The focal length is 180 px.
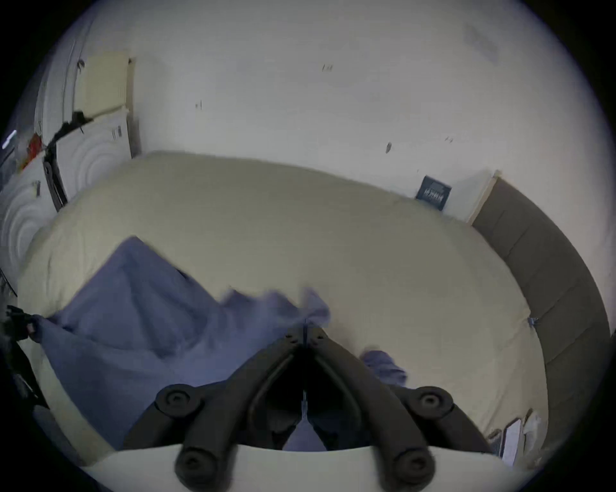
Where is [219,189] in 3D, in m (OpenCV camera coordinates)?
(-0.365, -0.232, 0.668)

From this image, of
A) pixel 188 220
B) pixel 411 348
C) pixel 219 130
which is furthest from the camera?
pixel 219 130

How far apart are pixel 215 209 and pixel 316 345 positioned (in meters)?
0.579

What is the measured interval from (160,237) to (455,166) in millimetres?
1247

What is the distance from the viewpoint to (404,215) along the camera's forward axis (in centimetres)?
77.1

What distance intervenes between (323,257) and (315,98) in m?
0.710

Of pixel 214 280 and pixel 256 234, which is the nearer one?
pixel 214 280

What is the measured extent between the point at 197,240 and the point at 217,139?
28.16 inches

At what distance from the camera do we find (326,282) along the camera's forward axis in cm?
38.6

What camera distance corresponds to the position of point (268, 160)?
84.0cm

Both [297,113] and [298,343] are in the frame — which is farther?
[297,113]

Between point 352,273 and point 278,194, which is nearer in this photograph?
point 352,273

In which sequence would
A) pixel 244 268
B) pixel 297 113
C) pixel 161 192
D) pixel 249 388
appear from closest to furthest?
pixel 249 388 → pixel 244 268 → pixel 161 192 → pixel 297 113

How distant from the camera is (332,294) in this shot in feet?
1.190

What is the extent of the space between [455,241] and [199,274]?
3.374 ft

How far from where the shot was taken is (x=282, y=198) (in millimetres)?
675

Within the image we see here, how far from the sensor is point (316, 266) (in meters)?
0.422

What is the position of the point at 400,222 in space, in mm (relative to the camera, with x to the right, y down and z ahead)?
(392, -102, 711)

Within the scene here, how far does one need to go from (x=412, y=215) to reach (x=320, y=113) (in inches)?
25.50

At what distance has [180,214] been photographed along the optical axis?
19.22 inches

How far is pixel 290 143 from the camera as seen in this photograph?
77.8 centimetres

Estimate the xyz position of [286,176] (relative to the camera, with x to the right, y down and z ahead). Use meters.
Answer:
(-0.106, -0.335, 0.822)

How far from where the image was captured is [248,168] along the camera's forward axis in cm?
85.6
